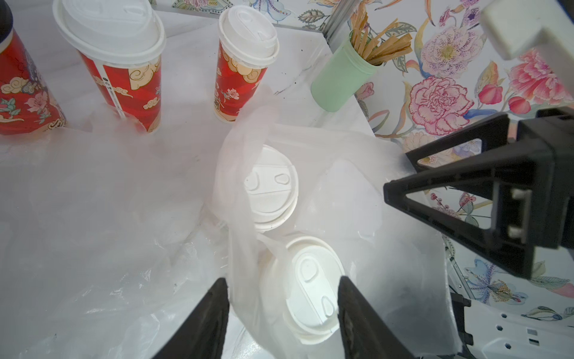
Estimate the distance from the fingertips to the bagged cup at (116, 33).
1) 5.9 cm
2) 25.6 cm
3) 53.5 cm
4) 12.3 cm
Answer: 2)
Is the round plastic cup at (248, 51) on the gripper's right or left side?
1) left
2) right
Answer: 1)
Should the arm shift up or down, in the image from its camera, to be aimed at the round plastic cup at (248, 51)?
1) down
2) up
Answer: 2)
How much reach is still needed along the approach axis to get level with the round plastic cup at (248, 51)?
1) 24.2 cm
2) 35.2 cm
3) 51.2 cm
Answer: 1)
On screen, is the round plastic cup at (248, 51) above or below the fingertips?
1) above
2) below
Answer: 1)
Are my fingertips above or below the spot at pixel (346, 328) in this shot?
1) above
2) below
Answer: 1)
